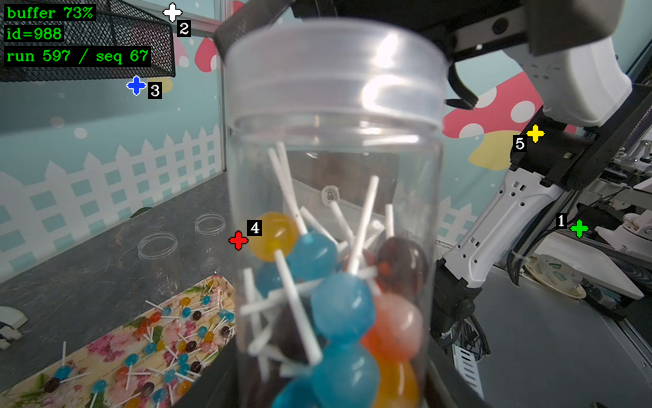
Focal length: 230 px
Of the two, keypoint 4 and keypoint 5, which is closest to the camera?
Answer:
keypoint 4
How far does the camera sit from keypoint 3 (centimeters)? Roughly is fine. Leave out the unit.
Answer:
54
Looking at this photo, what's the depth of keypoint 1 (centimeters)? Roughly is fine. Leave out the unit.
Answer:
105
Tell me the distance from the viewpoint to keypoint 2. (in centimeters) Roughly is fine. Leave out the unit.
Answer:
55
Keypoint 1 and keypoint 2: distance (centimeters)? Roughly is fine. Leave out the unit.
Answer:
170
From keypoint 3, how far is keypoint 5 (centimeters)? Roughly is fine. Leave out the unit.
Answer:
80
